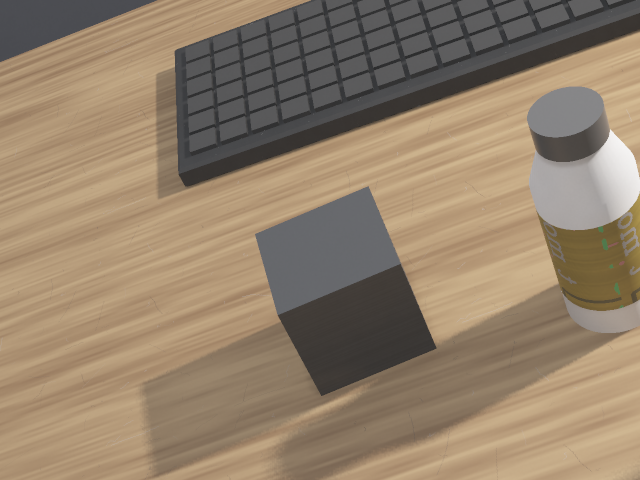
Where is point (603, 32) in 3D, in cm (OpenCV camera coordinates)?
(15.4, -11.3, 67.9)

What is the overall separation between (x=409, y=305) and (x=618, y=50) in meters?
0.220

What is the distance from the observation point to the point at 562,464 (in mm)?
503

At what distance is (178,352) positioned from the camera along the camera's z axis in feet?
2.053

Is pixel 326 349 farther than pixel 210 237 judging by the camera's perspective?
No

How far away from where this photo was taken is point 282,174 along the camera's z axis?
699 mm

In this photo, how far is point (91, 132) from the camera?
79.8cm

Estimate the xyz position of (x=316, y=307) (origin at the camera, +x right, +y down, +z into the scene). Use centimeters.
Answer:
(-0.2, 2.9, 53.8)

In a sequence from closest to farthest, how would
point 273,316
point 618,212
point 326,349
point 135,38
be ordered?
point 618,212
point 326,349
point 273,316
point 135,38

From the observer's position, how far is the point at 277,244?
0.569 metres

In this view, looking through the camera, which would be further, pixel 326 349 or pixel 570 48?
pixel 570 48

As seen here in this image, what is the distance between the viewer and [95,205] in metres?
0.739

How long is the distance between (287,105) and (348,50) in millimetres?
53

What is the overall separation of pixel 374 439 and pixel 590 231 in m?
0.132

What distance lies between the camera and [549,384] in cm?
53.3

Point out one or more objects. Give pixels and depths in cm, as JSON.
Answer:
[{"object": "block", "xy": [343, 292], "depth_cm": 53.6}]

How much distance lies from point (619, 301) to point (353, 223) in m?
0.121

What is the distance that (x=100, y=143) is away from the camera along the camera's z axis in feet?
2.575
